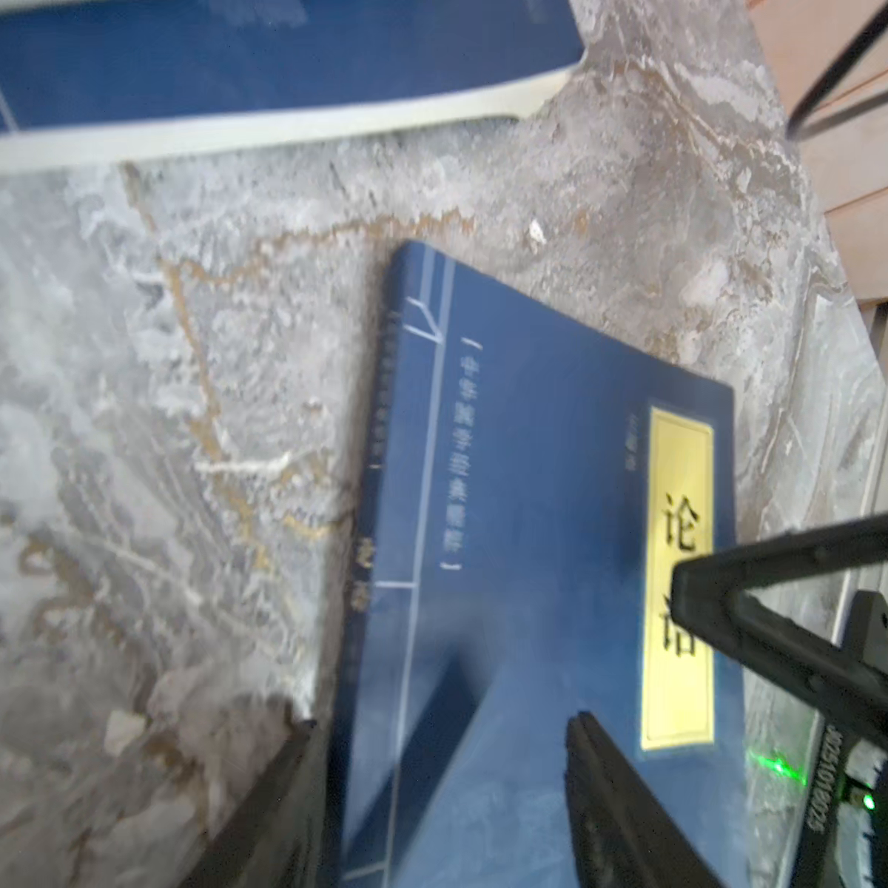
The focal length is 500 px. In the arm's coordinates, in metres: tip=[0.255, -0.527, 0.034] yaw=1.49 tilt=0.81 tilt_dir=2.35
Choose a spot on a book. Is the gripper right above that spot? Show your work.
Book: at (110, 81)
Going straight down, the gripper lands at: (430, 725)
Gap right in the picture ≈ -0.059 m
Gap up in the picture ≈ 0.100 m
Picture right, in the arm's axes = (cos(yaw), sin(yaw)) = (cos(1.49), sin(1.49)) = (0.081, 0.997)
Picture up, in the arm's axes = (-sin(yaw), cos(yaw)) = (-0.997, 0.081)
Move = gap right × picture right + gap up × picture up = -0.059 × (0.081, 0.997) + 0.100 × (-0.997, 0.081) = (-0.104, -0.051) m
Goal = tip + move = (0.255, -0.527) + (-0.104, -0.051) = (0.151, -0.578) m
Distance to move = √((-0.104)² + (-0.051)²) = 0.116 m
Lined up (within 0.02 m)? 0.116 ≥ 0.02, so no
